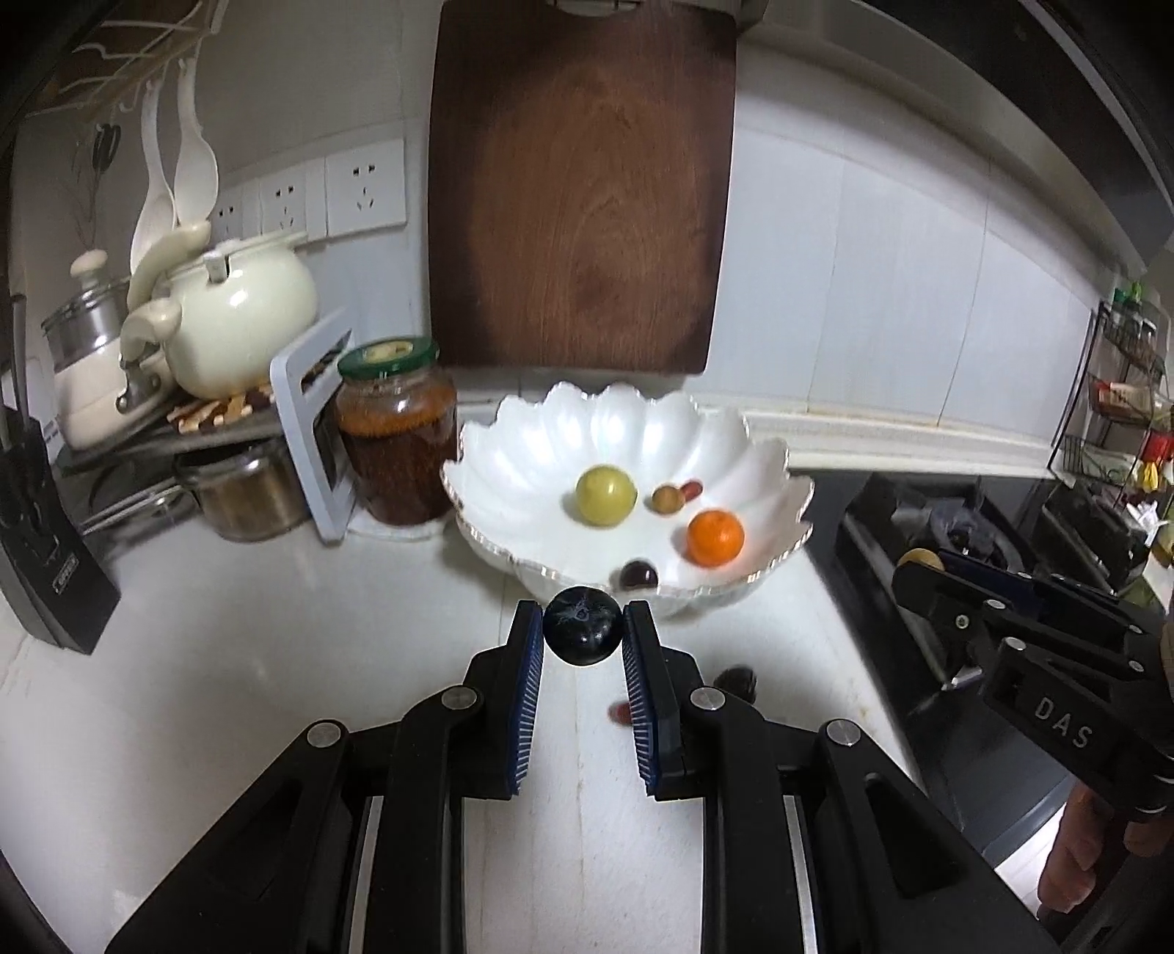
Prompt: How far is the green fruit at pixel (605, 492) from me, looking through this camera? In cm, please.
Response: 35 cm, roughly.

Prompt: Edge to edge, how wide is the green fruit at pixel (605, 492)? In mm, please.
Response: Roughly 48 mm.

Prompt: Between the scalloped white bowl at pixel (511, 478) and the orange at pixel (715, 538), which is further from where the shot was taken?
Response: Farther: the scalloped white bowl

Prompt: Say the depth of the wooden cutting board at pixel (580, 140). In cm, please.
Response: Roughly 30 cm from the viewpoint.

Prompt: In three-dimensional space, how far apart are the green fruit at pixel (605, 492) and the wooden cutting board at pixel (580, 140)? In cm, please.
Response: Just about 31 cm.

